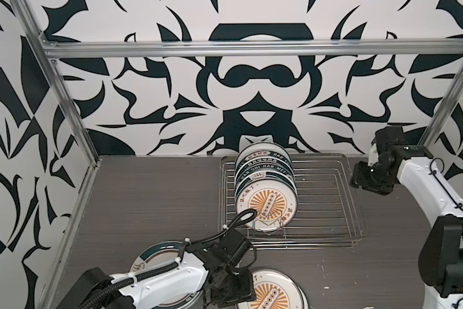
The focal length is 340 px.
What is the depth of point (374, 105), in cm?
112.4
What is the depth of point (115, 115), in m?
1.13
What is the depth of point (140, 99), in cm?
109.0
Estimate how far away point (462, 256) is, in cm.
56.8
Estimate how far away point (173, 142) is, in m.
1.22
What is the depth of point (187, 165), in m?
1.10
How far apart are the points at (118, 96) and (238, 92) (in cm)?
37.6
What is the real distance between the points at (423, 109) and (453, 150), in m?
0.16
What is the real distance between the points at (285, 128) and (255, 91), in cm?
18.1
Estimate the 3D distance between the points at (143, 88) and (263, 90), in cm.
36.8
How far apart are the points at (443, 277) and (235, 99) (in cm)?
77.2
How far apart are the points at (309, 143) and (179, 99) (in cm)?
47.8
